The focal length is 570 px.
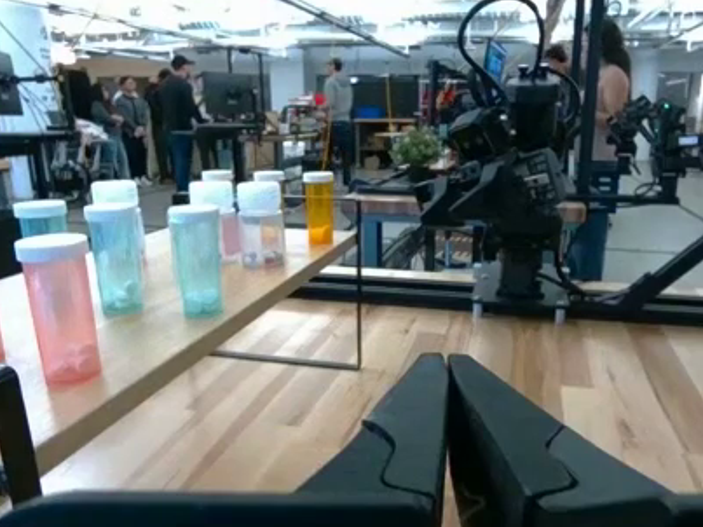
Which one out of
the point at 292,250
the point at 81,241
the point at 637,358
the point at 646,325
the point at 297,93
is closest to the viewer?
the point at 81,241

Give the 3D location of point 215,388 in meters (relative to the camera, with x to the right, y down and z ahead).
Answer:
(-0.133, 0.124, 0.569)

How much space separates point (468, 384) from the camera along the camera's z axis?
0.09 metres

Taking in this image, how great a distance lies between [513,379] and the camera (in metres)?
0.56

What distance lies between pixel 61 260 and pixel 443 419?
212 mm

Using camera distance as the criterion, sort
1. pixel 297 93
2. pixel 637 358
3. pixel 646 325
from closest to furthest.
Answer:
1. pixel 637 358
2. pixel 646 325
3. pixel 297 93

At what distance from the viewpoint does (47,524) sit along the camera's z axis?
3.5 centimetres

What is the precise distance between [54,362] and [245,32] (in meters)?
4.93

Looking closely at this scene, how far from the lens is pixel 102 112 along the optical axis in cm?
470.9

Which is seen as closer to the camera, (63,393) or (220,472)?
(63,393)

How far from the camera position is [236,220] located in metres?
0.43

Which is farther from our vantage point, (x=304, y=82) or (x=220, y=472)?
(x=304, y=82)

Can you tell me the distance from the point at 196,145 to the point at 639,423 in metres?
4.63

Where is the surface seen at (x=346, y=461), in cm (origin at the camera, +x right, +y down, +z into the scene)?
(0.0, 2.3, 6.5)

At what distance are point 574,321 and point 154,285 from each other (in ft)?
1.75

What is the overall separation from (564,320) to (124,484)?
540 mm

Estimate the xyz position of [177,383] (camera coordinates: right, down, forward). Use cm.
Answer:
(-17.4, 12.1, 58.2)

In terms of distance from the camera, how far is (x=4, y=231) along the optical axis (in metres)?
2.98

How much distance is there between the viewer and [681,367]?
570 mm

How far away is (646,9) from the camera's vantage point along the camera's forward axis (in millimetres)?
4031

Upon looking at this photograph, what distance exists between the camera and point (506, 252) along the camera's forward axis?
2.426 ft

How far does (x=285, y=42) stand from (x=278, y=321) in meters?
4.39
